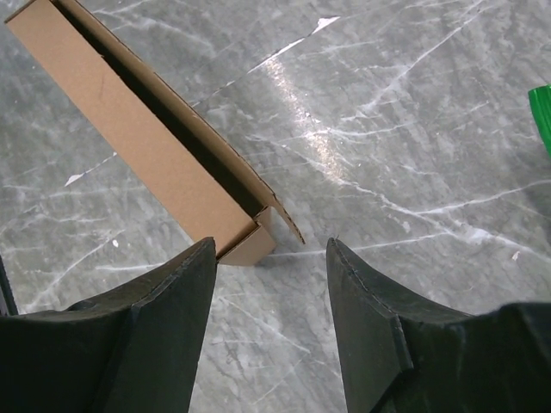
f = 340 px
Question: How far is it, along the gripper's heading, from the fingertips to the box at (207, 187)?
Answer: approximately 3.9 cm

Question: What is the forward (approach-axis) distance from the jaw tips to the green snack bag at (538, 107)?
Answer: approximately 9.8 cm

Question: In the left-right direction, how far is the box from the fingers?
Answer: left: 3.4 cm

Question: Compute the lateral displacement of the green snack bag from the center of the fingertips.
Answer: right: 16.3 cm

